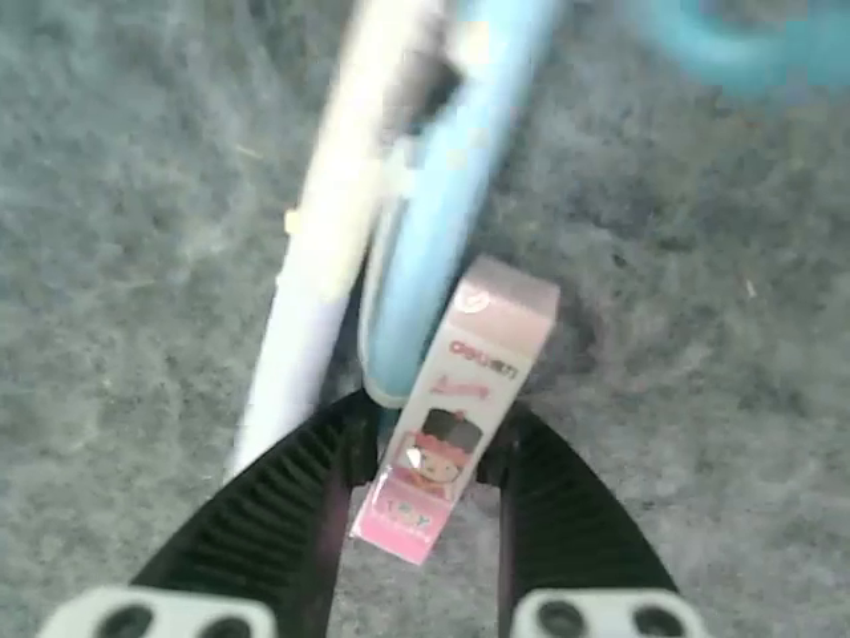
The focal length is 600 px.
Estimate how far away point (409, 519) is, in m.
0.121
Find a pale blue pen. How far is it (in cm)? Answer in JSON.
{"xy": [445, 186], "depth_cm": 9.4}
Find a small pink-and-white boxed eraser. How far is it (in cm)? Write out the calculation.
Location: (458, 351)
Endpoints: (412, 391), (496, 429)
Size in the image = √((496 - 412)² + (429 - 391)²) = 92 px
Actual size ≈ 1.6 cm
Distance = focal length · actual size / size in the image = 600 · 1.6 / 92 = 10.4 cm
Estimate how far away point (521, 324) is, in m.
0.097
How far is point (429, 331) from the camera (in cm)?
10.7
